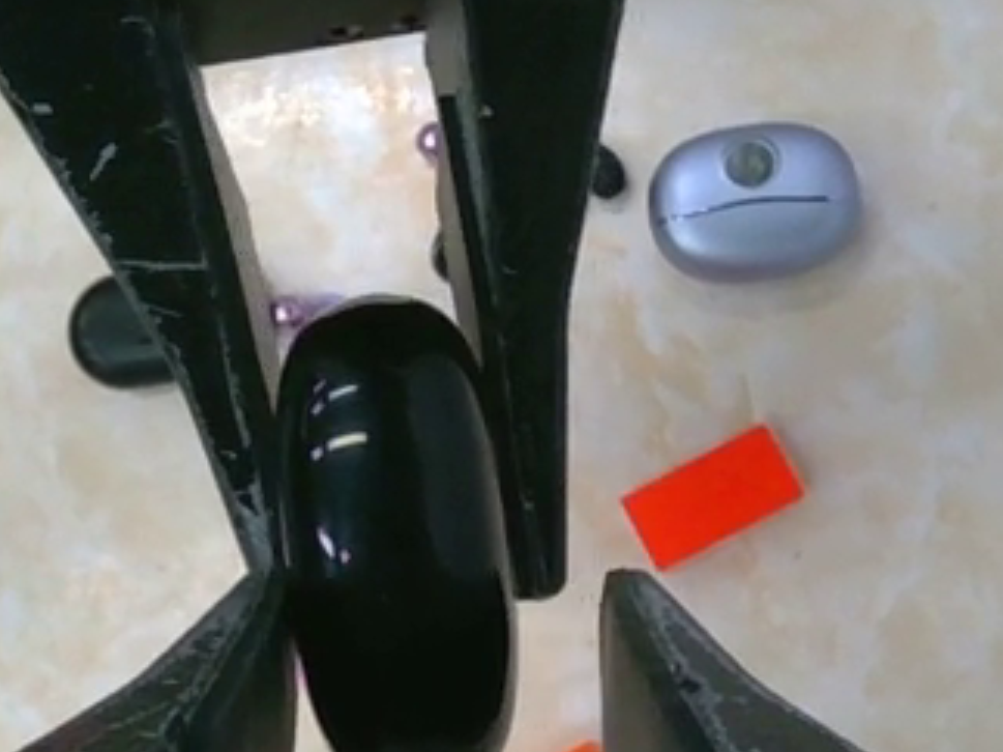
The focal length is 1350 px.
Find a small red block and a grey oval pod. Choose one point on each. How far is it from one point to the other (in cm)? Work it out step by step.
Small red block: at (731, 489), depth ≈ 40.8 cm
Grey oval pod: at (756, 188), depth ≈ 40.3 cm
Gap in the image plane ≈ 9.1 cm
Depth gap = 40.8 − 40.3 = 0.5 cm
Distance = √(gap in the image plane² + depth gap²) = √(9.1² + 0.5²) = 9.1 cm
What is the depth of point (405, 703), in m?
0.134
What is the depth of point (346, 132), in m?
0.459
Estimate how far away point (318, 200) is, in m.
0.457
